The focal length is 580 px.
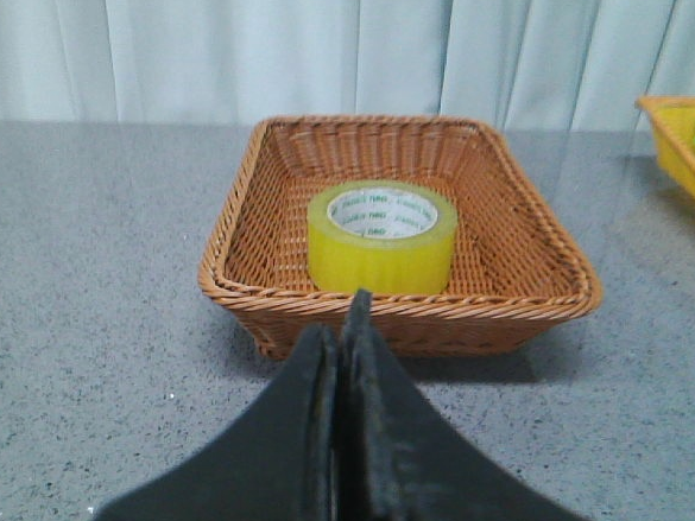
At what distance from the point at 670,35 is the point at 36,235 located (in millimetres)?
776

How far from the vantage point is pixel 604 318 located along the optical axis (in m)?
0.430

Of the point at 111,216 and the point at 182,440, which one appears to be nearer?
the point at 182,440

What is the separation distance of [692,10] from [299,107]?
515 millimetres

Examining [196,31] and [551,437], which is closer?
[551,437]

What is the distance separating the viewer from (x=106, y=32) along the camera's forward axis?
27.84 inches

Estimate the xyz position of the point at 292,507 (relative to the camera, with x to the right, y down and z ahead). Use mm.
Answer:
(-5, 23, 56)

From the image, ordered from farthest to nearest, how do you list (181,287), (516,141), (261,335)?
(516,141) > (181,287) > (261,335)

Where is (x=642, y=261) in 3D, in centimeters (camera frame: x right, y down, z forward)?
(25.3, 0.1, 50.5)

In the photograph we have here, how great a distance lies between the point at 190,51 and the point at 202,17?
4.5 cm

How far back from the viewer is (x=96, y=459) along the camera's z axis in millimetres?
310

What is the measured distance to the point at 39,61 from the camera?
0.724 metres

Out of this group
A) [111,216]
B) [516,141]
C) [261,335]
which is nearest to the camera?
[261,335]

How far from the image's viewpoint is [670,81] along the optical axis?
0.784m

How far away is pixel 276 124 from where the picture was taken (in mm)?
594

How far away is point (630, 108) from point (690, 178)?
0.271m

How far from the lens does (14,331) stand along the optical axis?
398 mm

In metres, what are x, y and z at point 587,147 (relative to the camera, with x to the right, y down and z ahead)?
(0.311, -0.147, 0.755)

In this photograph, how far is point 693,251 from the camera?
0.521 metres

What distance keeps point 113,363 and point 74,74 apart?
1.675ft

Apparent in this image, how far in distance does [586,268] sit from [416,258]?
0.343 ft

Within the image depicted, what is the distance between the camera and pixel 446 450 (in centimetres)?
7.0

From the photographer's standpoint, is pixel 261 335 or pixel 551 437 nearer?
pixel 551 437
